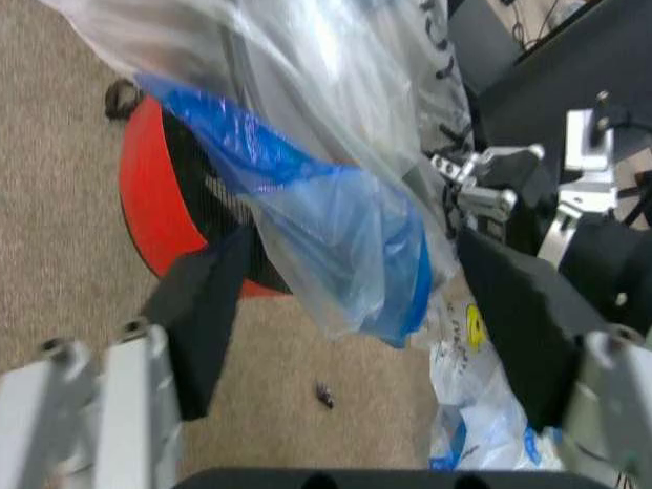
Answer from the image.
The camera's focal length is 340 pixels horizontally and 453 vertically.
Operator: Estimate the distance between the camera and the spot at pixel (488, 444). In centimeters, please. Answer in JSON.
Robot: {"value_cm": 59.5}
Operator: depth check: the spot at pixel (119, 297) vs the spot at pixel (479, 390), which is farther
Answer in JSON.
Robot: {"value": "spot at pixel (479, 390)"}
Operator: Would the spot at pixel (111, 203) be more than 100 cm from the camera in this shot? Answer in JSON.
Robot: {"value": false}
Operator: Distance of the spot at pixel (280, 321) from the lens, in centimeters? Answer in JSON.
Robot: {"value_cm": 52.3}
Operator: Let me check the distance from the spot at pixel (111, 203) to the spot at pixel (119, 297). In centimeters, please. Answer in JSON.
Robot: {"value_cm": 9.2}
